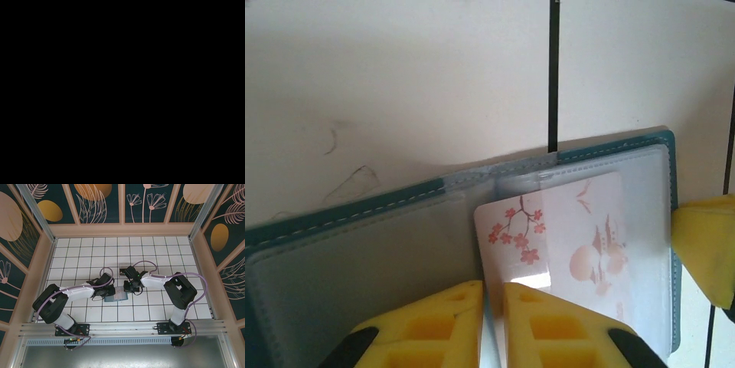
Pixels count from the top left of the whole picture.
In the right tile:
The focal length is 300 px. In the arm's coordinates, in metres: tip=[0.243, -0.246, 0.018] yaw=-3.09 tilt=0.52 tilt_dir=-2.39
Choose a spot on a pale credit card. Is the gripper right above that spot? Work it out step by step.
Pale credit card: at (566, 245)
Going straight down, the gripper lands at: (483, 286)
Offset right in the picture ~ 0.034 m
Offset up in the picture ~ 0.009 m
Picture right, in the arm's axes = (cos(yaw), sin(yaw)) = (cos(-3.09), sin(-3.09)) = (-0.999, -0.052)
Picture up, in the arm's axes = (-sin(yaw), cos(yaw)) = (0.052, -0.999)
Move = offset right * picture right + offset up * picture up = 0.034 * (-0.999, -0.052) + 0.009 * (0.052, -0.999) = (-0.033, -0.011) m
Target = tip + move = (0.243, -0.246) + (-0.033, -0.011) = (0.210, -0.257) m
Length of the move = sqrt((-0.033)**2 + (-0.011)**2) = 0.035 m
Lined up (within 0.02 m)? 0.035 >= 0.02, so no
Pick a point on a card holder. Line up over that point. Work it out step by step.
Card holder: at (360, 253)
Going straight down, the gripper lands at: (483, 286)
Offset right in the picture ~ -0.037 m
Offset up in the picture ~ 0.015 m
Picture right, in the arm's axes = (cos(yaw), sin(yaw)) = (cos(-3.09), sin(-3.09)) = (-0.999, -0.052)
Picture up, in the arm's axes = (-sin(yaw), cos(yaw)) = (0.052, -0.999)
Move = offset right * picture right + offset up * picture up = -0.037 * (-0.999, -0.052) + 0.015 * (0.052, -0.999) = (0.038, -0.013) m
Target = tip + move = (0.243, -0.246) + (0.038, -0.013) = (0.281, -0.259) m
Length of the move = sqrt(0.038**2 + (-0.013)**2) = 0.040 m
Already lined up (within 0.02 m)? 0.040 >= 0.02, so no
